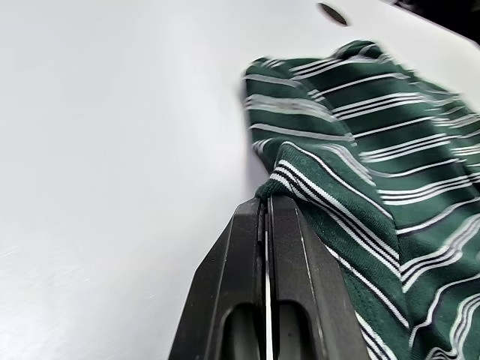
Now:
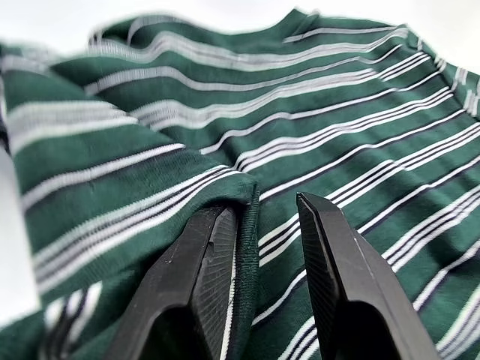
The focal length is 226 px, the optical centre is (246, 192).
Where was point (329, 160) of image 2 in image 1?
[397, 171]
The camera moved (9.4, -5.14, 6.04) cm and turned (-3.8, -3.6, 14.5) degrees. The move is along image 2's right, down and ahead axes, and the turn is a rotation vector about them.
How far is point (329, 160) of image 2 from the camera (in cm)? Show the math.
In image 1: (397, 171)
Lens distortion: small
Without the rotation = (397, 171) rotated by (3.8, 3.6, -14.5) degrees = (408, 113)
Disparity in x = 408 - 329 = 79 px
Pixels from centre = 408 - 246 = 162 px
Depth = (focal length * move right - pixels from centre * move ahead) / disparity = (226 * 9.4 - 162 * 6.04) / 79 = (2124.4 - 978.48) / 79 = 1145.92 / 79 = 14.5 cm
